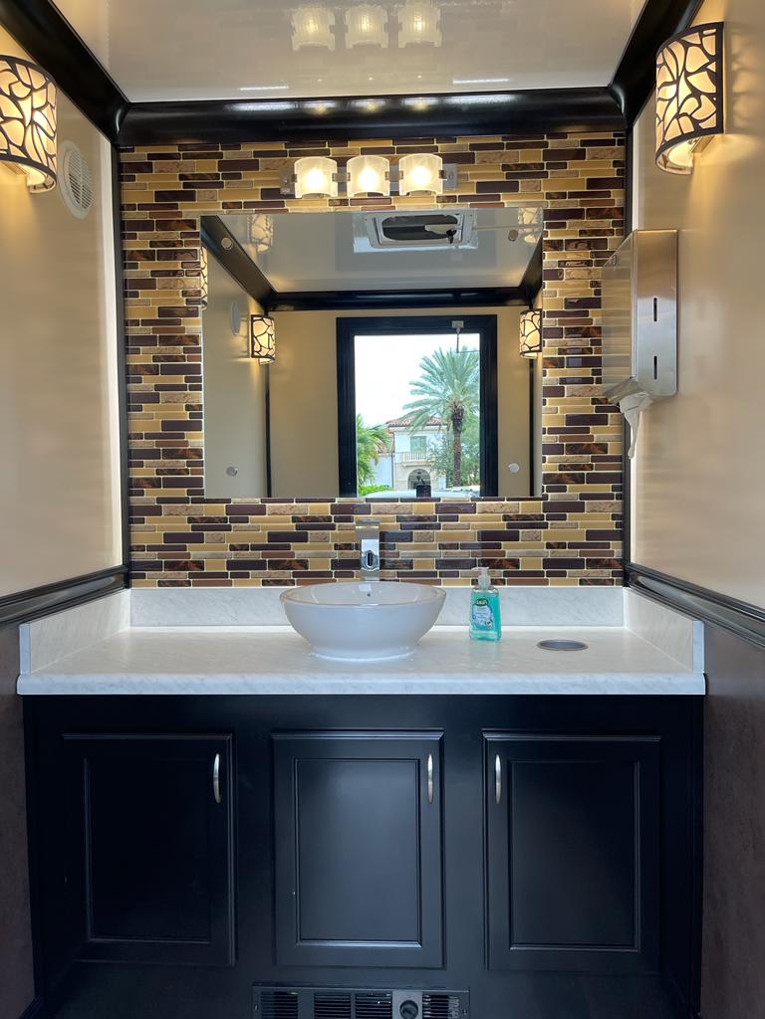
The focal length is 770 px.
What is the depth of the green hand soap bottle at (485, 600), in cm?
226.6
